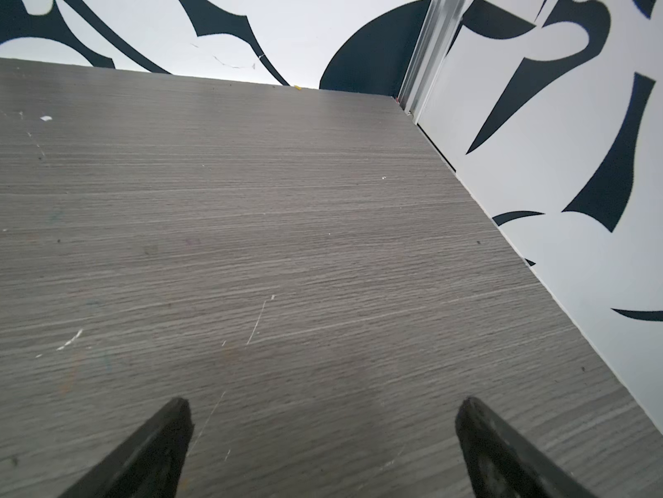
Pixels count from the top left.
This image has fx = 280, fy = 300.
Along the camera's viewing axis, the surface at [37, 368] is 13.1 centimetres out.
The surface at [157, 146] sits 25.1 centimetres from the camera.
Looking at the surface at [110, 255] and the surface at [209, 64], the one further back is the surface at [209, 64].
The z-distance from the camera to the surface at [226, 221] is 21.4 centimetres.
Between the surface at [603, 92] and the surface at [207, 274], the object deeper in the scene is the surface at [603, 92].
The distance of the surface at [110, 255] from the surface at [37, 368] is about 6.7 centimetres.
